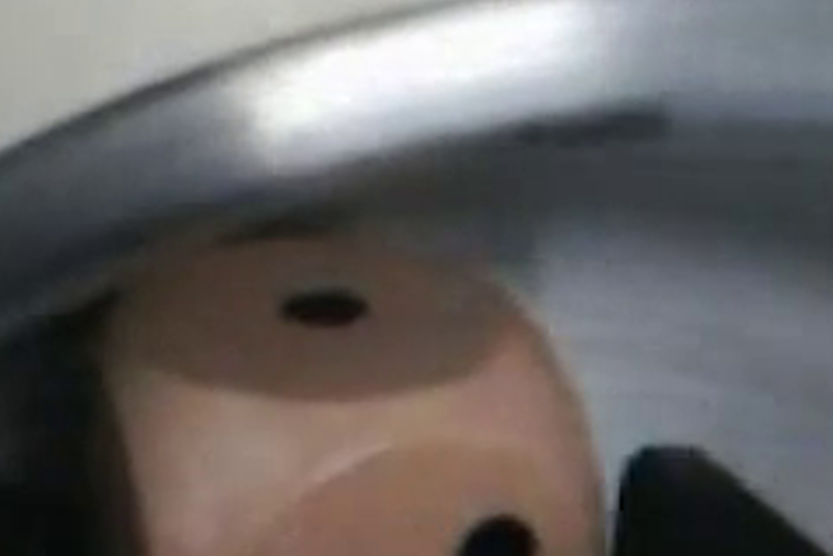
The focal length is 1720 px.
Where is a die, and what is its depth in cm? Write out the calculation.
Position in the image: (341, 522)
Endpoints: (105, 555), (603, 510)
Size in pixels = √((603 - 105)² + (555 - 510)²) = 500 px
Actual size ≈ 3.1 cm
Depth = focal length · actual size / size in pixels = 1720 · 3.1 / 500 = 10.7 cm
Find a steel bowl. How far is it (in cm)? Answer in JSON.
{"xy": [551, 64], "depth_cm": 10.0}
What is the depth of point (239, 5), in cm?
13.3
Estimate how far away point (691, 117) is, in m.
0.10
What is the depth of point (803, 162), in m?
0.11
